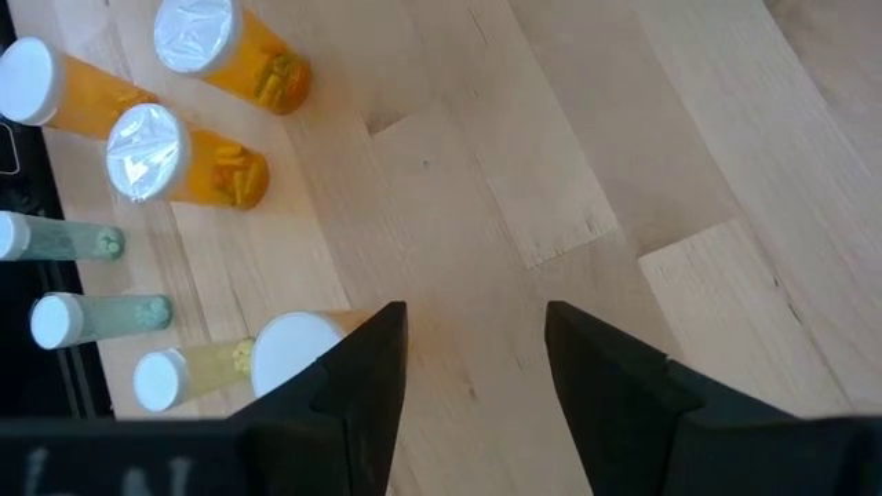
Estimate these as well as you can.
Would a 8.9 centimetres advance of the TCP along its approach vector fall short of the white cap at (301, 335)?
nope

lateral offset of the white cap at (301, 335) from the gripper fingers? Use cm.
6.4 left

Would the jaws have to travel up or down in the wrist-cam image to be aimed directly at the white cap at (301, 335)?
down

